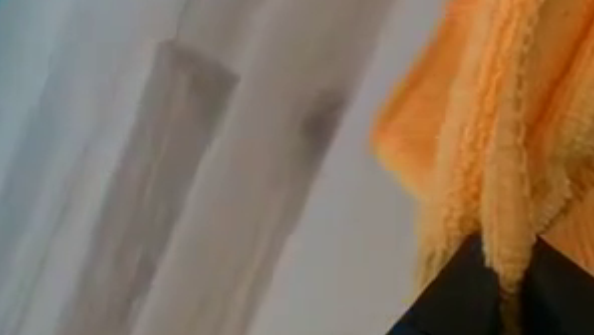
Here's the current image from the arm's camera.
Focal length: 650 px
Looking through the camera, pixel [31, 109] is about 28.4 cm away.
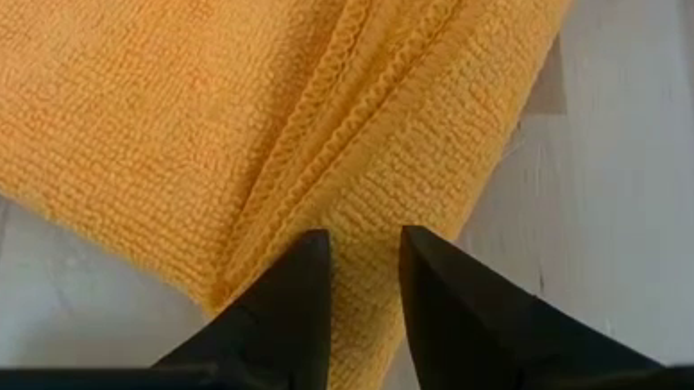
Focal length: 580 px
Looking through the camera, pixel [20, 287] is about 12.0 cm away.
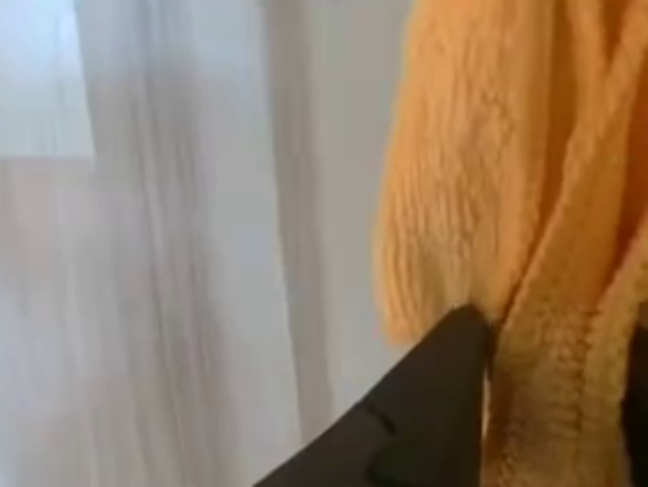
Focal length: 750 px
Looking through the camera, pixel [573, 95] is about 9.9 cm away.
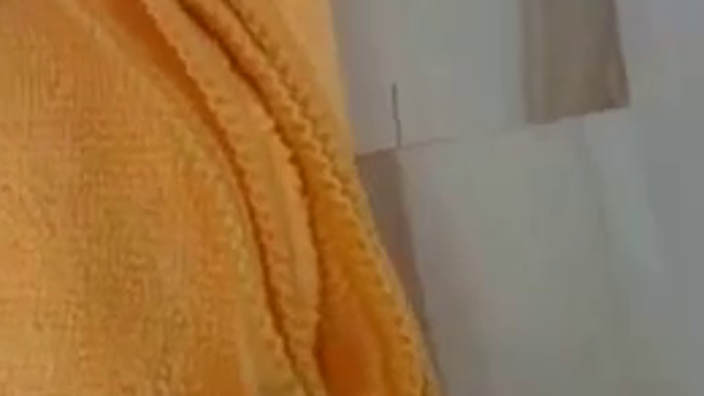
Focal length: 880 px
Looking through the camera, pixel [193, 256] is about 12.7 cm away.
